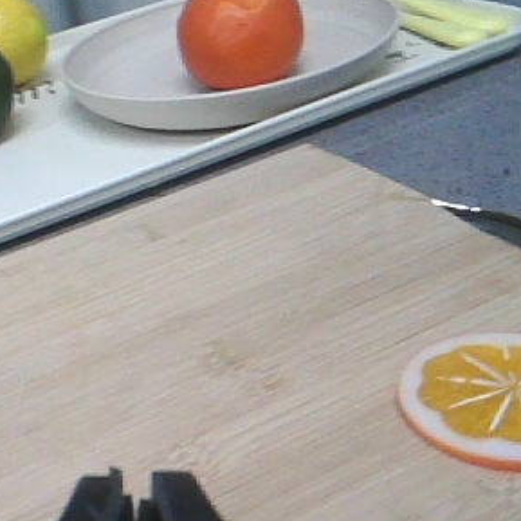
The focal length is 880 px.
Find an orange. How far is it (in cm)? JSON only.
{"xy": [238, 24], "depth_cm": 46.8}
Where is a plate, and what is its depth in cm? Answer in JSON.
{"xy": [127, 73], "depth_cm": 57.8}
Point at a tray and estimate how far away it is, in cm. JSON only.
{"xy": [58, 163], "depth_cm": 47.5}
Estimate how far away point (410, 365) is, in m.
0.260
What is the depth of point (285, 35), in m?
0.478
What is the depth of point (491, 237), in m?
0.317
